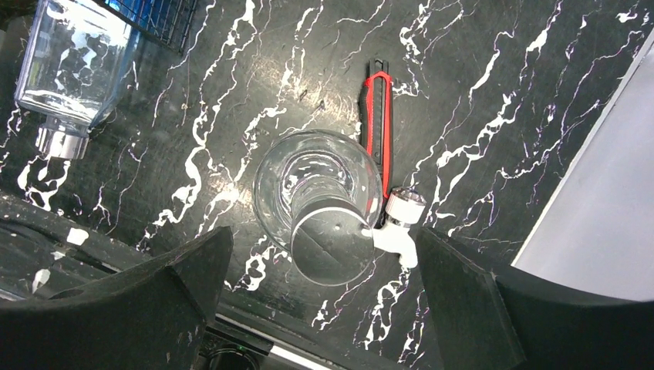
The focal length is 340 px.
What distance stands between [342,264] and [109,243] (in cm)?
33.8

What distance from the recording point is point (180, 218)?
14.18 inches

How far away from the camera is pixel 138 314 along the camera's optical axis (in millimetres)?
76

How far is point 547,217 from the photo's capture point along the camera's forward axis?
1.307 ft

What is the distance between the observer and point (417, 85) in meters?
0.359

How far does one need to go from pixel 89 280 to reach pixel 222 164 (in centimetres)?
19.8

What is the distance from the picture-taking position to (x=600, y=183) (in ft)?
1.252

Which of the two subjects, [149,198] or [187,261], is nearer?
[187,261]

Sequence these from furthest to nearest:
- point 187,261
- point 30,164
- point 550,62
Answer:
1. point 550,62
2. point 30,164
3. point 187,261

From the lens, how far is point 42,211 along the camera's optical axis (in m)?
0.350

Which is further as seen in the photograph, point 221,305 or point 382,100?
point 221,305

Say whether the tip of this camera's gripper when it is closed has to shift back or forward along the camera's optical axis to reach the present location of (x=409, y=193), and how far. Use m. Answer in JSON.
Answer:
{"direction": "forward", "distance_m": 0.196}

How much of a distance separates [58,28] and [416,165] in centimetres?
34.0

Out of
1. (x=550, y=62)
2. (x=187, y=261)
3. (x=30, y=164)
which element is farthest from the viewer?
(x=550, y=62)

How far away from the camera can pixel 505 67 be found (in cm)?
36.4

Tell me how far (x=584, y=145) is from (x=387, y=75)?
0.253 m

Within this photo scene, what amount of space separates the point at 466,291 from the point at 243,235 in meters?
0.305

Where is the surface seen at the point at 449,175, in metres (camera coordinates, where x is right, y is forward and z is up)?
(0.138, 0.379, 0.015)

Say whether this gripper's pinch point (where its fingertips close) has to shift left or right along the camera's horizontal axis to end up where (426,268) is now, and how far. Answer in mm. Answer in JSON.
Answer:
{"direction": "right", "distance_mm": 41}

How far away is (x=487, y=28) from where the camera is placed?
0.355m

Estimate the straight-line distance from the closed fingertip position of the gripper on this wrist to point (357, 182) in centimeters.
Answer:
6.8

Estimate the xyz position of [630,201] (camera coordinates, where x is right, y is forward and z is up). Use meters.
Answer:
(0.311, 0.340, -0.013)

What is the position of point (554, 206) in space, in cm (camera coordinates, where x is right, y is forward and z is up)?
(27.2, 39.7, -2.2)

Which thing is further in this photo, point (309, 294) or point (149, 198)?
point (309, 294)

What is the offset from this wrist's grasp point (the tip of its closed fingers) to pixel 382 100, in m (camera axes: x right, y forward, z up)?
(0.060, 0.202, 0.111)

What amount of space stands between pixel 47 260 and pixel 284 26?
13.99 inches

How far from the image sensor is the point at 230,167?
35.6 cm
